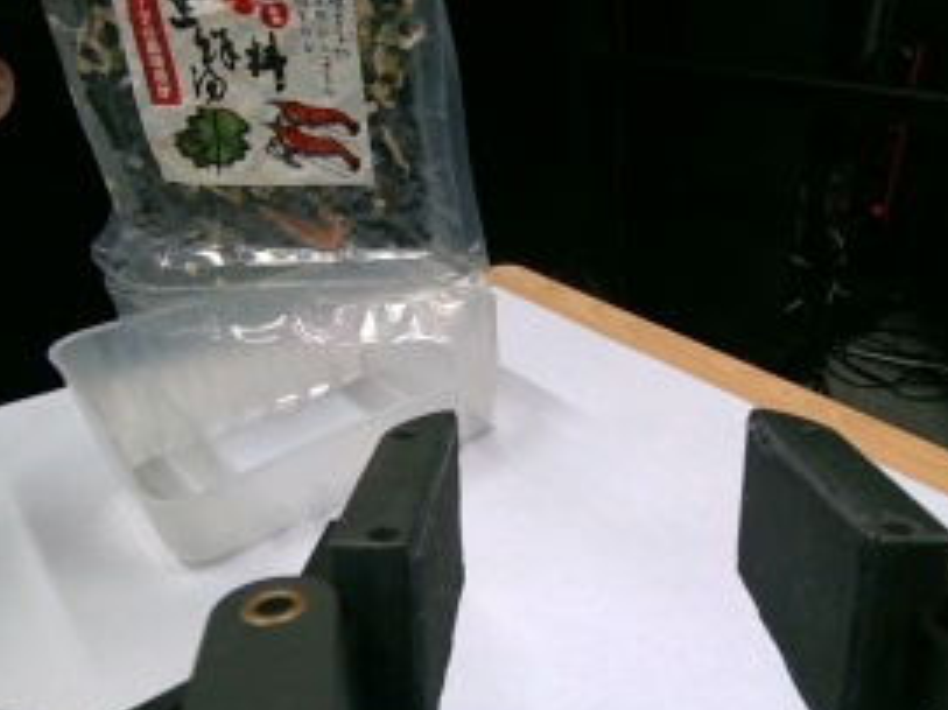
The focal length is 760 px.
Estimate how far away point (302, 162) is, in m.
0.337
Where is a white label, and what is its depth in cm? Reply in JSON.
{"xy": [243, 61], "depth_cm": 31.5}
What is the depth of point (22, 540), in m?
0.420
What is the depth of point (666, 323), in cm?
192.0
